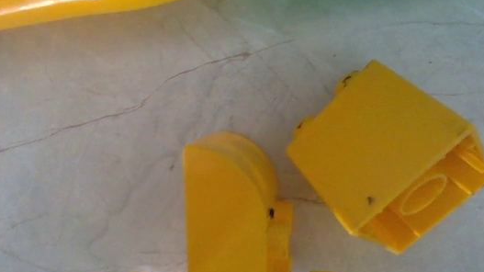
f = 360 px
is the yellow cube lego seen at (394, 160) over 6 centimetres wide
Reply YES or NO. NO
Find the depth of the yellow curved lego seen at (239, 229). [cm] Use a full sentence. In camera coordinates, the yellow curved lego seen at (239, 229) has a depth of 8.1 centimetres.
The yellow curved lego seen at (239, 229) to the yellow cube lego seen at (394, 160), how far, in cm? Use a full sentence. The yellow curved lego seen at (239, 229) and the yellow cube lego seen at (394, 160) sit about 3.6 centimetres from each other.
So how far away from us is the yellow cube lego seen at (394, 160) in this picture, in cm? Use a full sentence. As far as I can tell, the yellow cube lego seen at (394, 160) is 7.4 centimetres from the camera.
